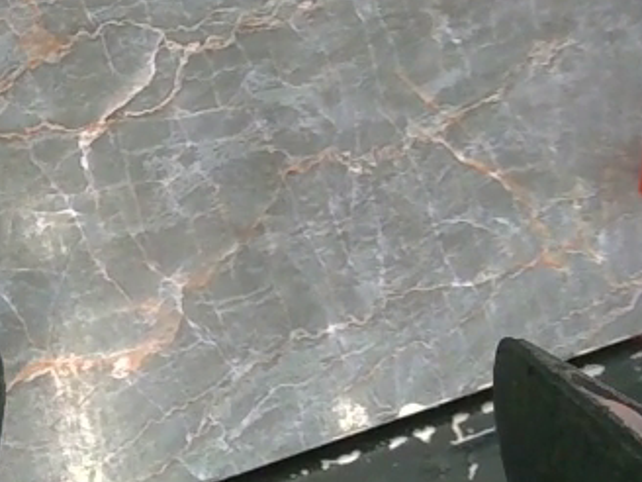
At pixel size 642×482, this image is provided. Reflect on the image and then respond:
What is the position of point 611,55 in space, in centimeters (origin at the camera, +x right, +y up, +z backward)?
(11.6, 7.4, -35.1)

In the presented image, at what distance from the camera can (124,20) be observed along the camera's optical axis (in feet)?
0.777

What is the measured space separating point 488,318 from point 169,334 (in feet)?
0.421

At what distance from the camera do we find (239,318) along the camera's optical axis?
0.857 ft

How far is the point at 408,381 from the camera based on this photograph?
0.300 m

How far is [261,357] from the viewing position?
266mm

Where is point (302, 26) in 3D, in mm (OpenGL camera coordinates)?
(-6, 68, -270)

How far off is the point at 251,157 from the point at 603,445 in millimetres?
174

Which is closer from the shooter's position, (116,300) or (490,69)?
(116,300)

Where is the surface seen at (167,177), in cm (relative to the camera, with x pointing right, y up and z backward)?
(-4.5, 1.9, -24.6)

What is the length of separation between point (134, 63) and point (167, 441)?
11.1 cm

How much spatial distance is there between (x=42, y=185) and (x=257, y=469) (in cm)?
11.3

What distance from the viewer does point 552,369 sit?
0.128 meters

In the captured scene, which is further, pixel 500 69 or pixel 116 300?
pixel 500 69

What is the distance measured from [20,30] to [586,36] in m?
0.222

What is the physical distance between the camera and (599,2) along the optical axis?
0.347 m

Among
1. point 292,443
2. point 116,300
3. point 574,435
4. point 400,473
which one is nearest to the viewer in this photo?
point 574,435

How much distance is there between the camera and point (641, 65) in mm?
362

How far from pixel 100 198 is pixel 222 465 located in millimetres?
91

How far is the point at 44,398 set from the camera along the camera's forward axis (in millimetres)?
228

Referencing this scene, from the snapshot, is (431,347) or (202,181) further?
(431,347)

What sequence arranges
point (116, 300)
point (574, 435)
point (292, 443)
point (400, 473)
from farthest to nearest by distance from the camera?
point (400, 473)
point (292, 443)
point (116, 300)
point (574, 435)

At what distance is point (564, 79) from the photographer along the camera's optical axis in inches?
13.28
